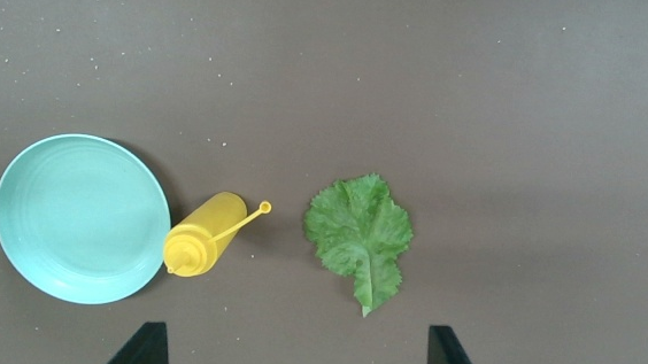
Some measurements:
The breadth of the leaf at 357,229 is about 11cm.
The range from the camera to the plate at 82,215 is 52cm.
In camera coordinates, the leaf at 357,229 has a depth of 52cm.
